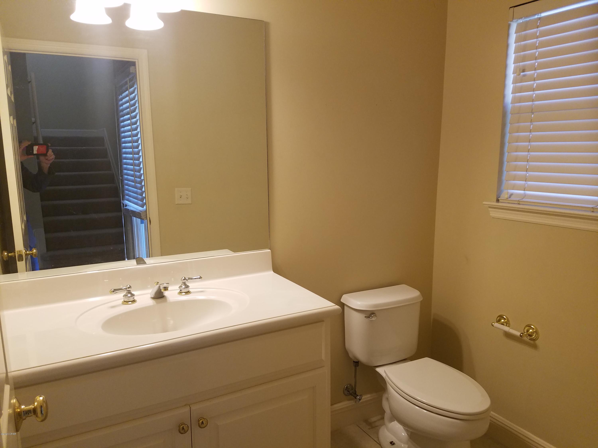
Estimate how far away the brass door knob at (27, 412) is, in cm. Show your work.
Endpoints: (17, 399), (17, 431)
Physical size ≈ 6.5 cm
Size in the image = 431 - 399 = 32 px
Focal length ≈ 450 px
Distance from the camera = focal length * physical size / size in the image = 450 * 6.5 / 32 = 91.4 cm
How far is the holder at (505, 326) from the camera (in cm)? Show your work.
Endpoints: (492, 323), (538, 338)
Physical size ≈ 23.2 cm
Size in the image = sqrt((538 - 492)^2 + (338 - 323)^2) = 48 px
Distance from the camera = focal length * physical size / size in the image = 450 * 23.2 / 48 = 217.5 cm
